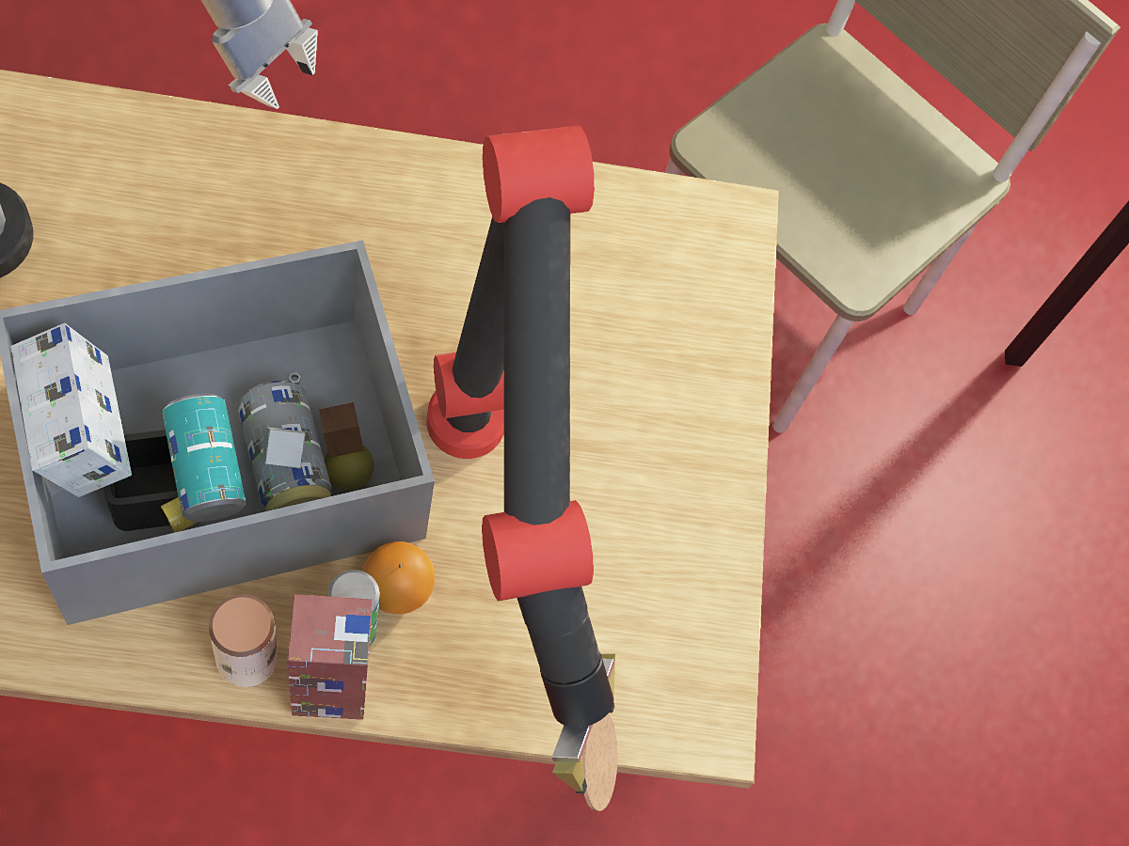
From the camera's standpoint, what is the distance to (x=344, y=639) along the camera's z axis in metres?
1.54

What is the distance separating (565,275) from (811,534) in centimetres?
163.1

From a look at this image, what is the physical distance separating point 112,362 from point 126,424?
74 millimetres

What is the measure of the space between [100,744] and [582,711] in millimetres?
1396

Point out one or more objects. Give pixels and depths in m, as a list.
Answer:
- coaster (600, 763): 1.432 m
- ball (350, 469): 1.781 m

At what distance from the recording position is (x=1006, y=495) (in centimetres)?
291.8

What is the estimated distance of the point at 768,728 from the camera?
2.67m

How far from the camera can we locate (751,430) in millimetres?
1931

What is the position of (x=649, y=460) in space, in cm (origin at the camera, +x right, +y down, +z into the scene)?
(10.1, 4.4, 189.6)

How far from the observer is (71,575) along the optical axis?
159.8cm

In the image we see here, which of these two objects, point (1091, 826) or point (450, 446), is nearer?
point (450, 446)

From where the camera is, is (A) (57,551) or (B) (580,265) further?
(B) (580,265)

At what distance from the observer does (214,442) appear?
1647mm

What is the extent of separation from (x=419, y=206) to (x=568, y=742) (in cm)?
85.8

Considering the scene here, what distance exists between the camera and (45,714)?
8.285 ft

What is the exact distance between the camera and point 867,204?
2.59 metres

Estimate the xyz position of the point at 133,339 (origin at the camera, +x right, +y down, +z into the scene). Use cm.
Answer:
(-48.7, -9.4, 180.1)

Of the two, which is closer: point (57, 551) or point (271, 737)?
point (57, 551)
